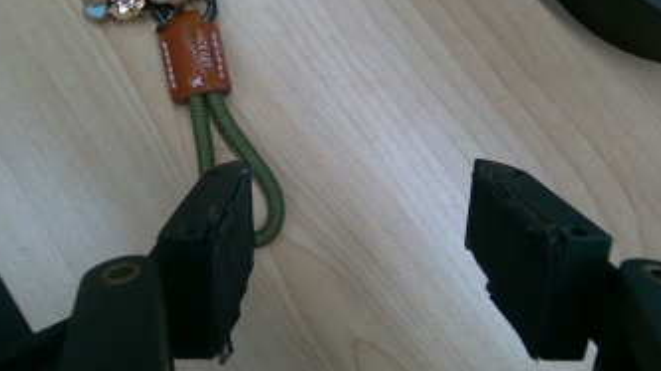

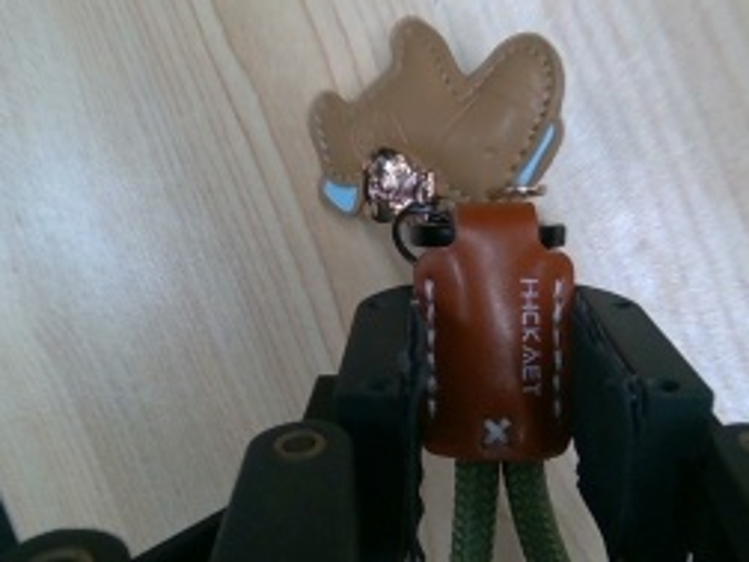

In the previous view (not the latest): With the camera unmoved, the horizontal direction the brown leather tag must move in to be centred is right.
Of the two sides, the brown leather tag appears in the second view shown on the right.
